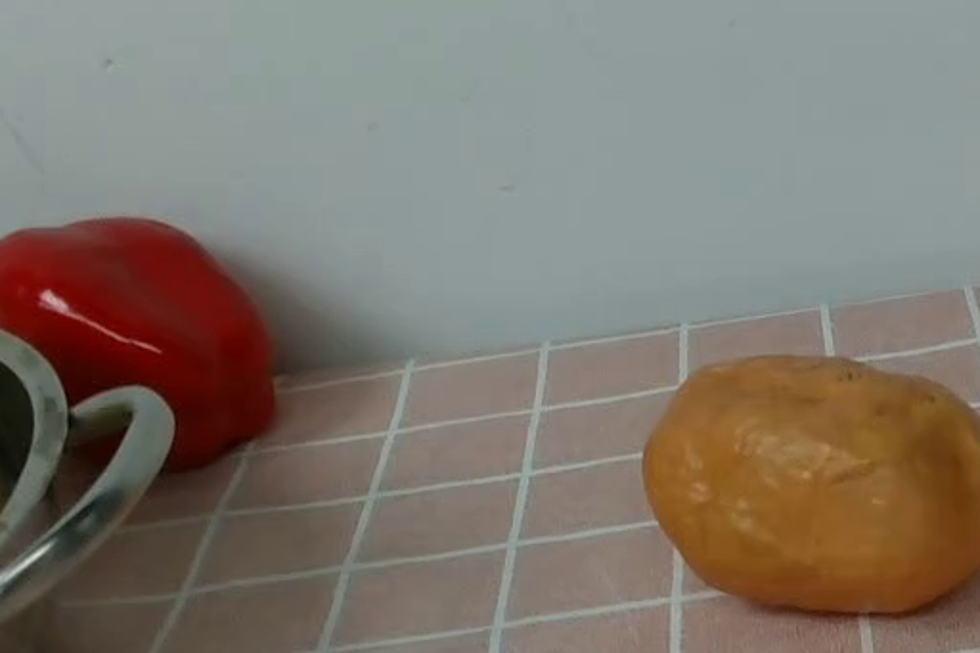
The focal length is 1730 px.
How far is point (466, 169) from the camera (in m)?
0.58
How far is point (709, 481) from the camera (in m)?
0.43
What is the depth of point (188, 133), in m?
0.58
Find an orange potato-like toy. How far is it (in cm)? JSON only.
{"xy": [820, 466], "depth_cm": 40.9}
